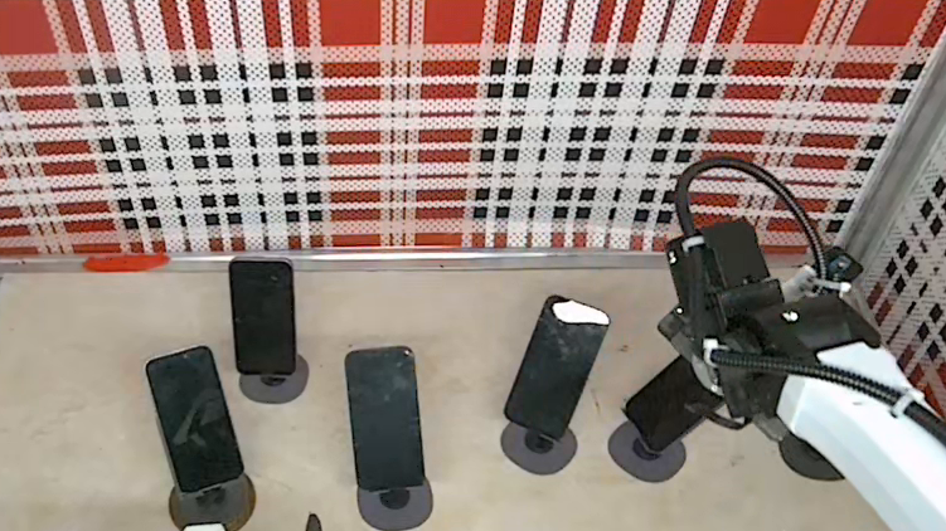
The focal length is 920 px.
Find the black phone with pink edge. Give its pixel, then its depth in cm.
(561, 355), 97.0 cm
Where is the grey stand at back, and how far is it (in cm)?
(271, 386), 110.5 cm
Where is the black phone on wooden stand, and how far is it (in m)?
(202, 444), 0.925 m
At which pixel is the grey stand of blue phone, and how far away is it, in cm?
(634, 457), 103.4 cm
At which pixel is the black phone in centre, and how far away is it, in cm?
(386, 427), 93.8 cm
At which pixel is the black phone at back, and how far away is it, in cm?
(263, 293), 101.1 cm
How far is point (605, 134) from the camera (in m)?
1.147
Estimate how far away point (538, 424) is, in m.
0.984
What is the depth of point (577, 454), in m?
1.038
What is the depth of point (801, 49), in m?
1.034
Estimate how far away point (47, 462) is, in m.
1.046
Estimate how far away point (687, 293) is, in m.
0.688
